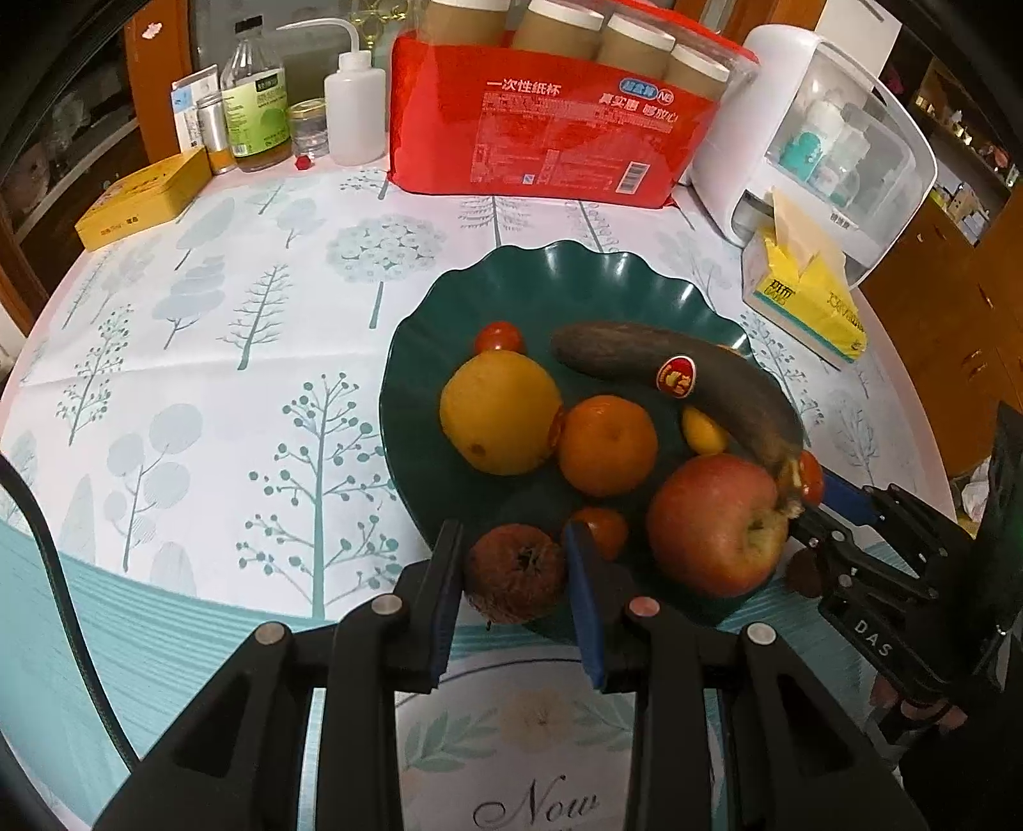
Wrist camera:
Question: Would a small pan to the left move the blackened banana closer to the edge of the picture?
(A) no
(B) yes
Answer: B

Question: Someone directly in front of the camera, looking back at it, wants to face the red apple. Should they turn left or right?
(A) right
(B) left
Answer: B

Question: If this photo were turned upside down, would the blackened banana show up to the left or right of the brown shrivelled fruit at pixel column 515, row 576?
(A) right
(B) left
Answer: B

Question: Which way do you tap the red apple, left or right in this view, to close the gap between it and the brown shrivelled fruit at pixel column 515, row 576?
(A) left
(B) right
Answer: A

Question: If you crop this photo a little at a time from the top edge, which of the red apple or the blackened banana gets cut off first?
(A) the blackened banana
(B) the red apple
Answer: A

